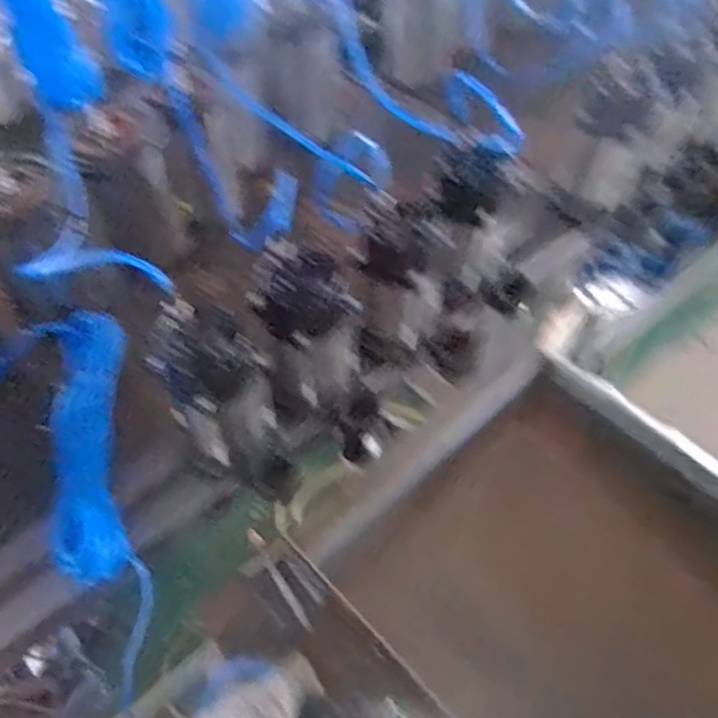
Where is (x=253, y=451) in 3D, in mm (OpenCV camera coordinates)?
(-119, 104, 728)

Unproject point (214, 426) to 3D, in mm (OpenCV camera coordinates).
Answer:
(-162, 76, 725)

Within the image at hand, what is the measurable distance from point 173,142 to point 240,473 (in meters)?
0.47

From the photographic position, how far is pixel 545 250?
3.286 feet

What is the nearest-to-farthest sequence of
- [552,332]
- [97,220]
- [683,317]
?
1. [97,220]
2. [552,332]
3. [683,317]

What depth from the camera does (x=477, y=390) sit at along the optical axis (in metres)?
0.85

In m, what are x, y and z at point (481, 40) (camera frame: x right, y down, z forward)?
(0.200, -0.526, 1.150)

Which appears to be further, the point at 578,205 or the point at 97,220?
the point at 578,205

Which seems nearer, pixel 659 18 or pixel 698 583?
pixel 698 583

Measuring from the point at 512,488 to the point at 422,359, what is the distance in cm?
26.8

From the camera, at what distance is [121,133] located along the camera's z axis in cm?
82.4

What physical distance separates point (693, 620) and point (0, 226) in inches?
38.54

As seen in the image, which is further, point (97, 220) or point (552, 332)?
point (552, 332)

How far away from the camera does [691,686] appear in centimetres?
82.6

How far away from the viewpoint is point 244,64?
1025mm

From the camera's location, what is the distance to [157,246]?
0.95 metres

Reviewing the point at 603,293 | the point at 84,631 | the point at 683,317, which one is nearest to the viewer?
the point at 84,631

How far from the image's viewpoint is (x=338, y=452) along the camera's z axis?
0.78 meters

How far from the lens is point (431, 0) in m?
1.15

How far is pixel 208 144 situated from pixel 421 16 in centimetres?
46.0

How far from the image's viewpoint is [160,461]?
75.0 centimetres

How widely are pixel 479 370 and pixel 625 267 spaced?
1.02 m

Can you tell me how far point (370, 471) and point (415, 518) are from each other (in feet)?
0.83
